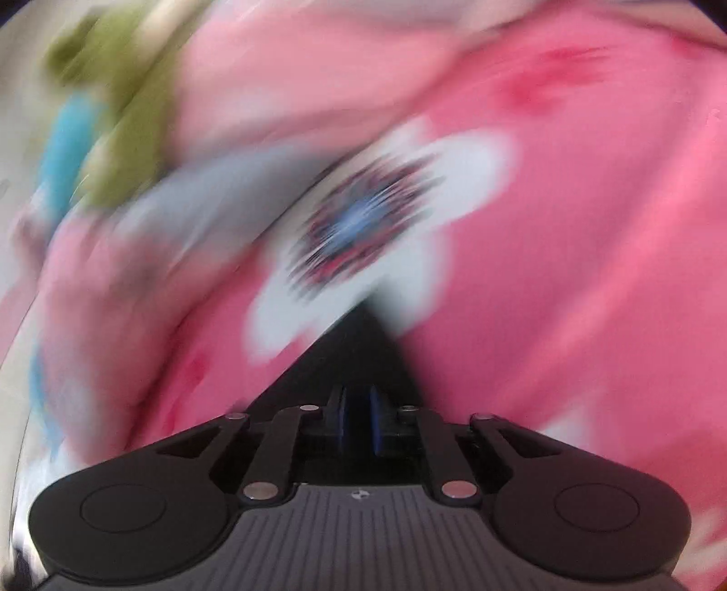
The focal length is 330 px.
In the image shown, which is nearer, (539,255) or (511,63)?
(539,255)

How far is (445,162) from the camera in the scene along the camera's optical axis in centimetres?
20.2

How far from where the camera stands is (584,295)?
10.4 centimetres

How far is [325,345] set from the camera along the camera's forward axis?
17.7 cm

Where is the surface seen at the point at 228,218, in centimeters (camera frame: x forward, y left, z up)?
(28.1, 11.7, 8.5)

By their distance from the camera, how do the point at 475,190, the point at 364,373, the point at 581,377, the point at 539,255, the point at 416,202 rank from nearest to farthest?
the point at 581,377, the point at 539,255, the point at 364,373, the point at 475,190, the point at 416,202

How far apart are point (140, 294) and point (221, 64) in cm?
25.4

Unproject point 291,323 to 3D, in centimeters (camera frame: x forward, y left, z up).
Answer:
(23.1, 4.7, -0.7)

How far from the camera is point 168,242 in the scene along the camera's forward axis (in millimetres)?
281

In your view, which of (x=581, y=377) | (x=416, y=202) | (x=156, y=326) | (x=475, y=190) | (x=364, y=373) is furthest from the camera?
(x=156, y=326)

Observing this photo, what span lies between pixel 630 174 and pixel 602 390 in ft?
0.333

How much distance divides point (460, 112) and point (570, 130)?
9.8cm

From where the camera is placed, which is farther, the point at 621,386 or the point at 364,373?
the point at 364,373

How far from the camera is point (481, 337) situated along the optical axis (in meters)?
0.130

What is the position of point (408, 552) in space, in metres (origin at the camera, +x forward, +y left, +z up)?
(0.042, -0.007, -0.036)

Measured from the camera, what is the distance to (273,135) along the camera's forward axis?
0.827ft

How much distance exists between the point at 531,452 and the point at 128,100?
1.151 feet

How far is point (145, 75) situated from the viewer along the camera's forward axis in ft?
0.636

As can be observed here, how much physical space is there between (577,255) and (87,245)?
0.402 m

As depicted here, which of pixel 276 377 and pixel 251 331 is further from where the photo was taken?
pixel 251 331

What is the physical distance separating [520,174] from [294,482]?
0.174 meters

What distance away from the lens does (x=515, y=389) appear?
0.108 metres

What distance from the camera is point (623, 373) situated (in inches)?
3.28
